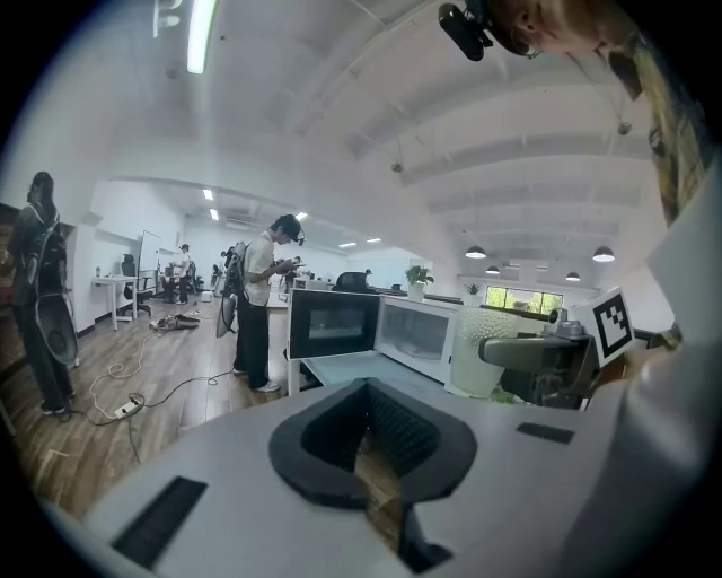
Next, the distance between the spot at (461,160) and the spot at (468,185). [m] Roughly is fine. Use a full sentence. The distance of the spot at (461,160) from the spot at (468,185) is about 0.7 m.
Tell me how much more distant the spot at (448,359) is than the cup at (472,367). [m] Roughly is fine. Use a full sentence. The depth of the spot at (448,359) exceeds that of the cup at (472,367) by 0.3 m.
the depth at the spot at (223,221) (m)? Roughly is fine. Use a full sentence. The spot at (223,221) is at a depth of 3.8 m.
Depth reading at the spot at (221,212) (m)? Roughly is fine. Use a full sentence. Measured from the camera, the spot at (221,212) is 3.6 m away.
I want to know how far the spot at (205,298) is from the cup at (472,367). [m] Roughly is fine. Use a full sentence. Measured point to point, the spot at (205,298) and the cup at (472,367) are 5.3 m apart.
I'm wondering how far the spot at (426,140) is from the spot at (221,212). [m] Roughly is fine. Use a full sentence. A string stretched from the spot at (221,212) to the spot at (426,140) would measure 5.2 m.
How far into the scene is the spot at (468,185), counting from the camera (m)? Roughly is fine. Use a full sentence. The distance from the camera to the spot at (468,185) comes out to 3.1 m.
